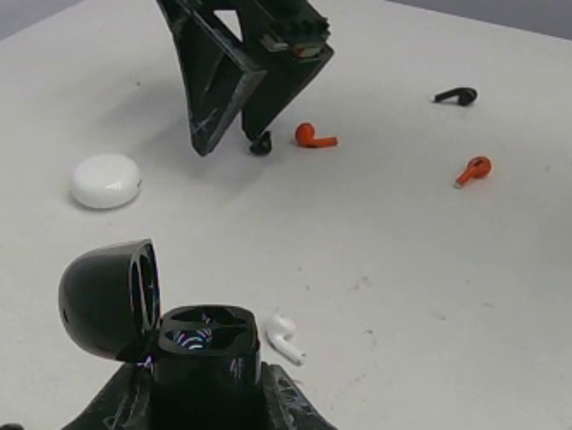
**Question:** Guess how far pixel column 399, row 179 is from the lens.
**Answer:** I'd say 49.2 centimetres.

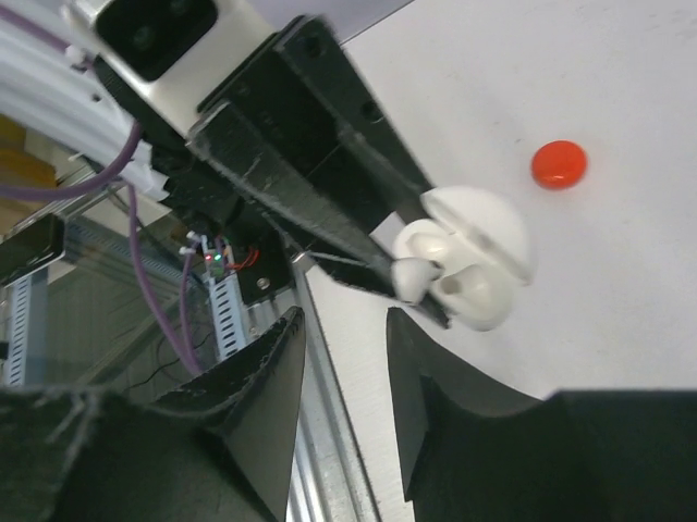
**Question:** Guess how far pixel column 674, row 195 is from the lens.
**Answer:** I'd say 36.9 centimetres.

